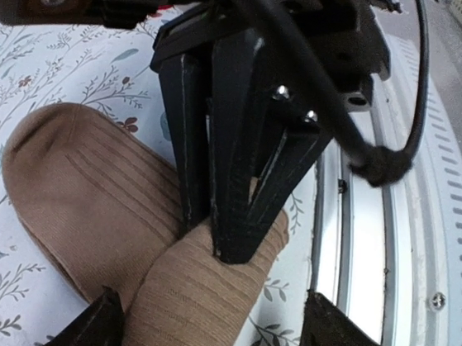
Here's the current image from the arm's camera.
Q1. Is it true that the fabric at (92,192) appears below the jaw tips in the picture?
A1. no

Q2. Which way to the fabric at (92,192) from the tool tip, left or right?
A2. left

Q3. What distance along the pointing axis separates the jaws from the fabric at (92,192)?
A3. approximately 5.3 cm

